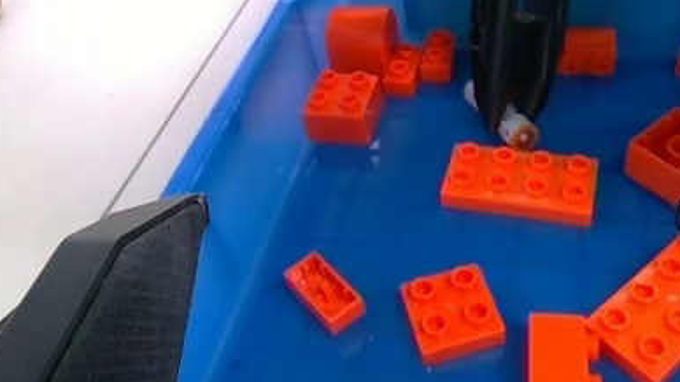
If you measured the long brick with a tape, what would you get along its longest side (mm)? approximately 60mm
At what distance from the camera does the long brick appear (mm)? approximately 283mm
